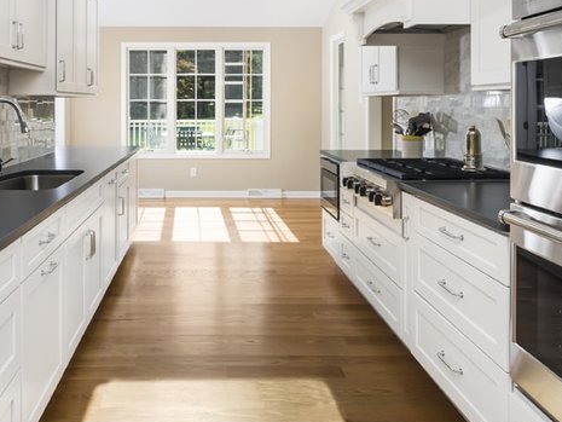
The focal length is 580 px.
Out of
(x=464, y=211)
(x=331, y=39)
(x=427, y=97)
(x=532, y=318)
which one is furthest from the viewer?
(x=331, y=39)

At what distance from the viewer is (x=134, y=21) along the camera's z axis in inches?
296

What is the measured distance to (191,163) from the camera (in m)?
8.01

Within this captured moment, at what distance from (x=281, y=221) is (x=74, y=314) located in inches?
156

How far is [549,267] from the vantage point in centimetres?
169

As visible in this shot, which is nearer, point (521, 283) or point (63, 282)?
point (521, 283)

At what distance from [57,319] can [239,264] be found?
245 cm

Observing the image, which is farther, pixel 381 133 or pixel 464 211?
pixel 381 133

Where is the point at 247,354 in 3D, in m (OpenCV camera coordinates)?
(-0.19, 0.71, 3.02)

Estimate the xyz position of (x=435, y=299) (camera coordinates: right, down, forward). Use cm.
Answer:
(61, 34, 249)

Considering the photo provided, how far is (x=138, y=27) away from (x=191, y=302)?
5.19 meters

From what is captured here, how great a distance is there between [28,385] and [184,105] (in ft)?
21.0

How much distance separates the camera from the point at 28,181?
311cm

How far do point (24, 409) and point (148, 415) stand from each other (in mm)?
587

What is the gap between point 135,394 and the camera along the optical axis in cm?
255

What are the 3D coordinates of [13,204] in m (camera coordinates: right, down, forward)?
(-1.00, -0.02, 2.08)

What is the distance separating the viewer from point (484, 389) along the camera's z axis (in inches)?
83.0

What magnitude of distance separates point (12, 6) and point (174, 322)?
1940 mm

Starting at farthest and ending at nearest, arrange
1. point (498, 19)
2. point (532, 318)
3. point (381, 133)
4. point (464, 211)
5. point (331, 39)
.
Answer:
point (331, 39), point (381, 133), point (498, 19), point (464, 211), point (532, 318)

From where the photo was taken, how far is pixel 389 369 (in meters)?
2.93

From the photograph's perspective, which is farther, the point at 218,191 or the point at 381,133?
the point at 218,191

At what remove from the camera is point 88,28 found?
14.2ft

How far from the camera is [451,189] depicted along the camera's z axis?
101 inches
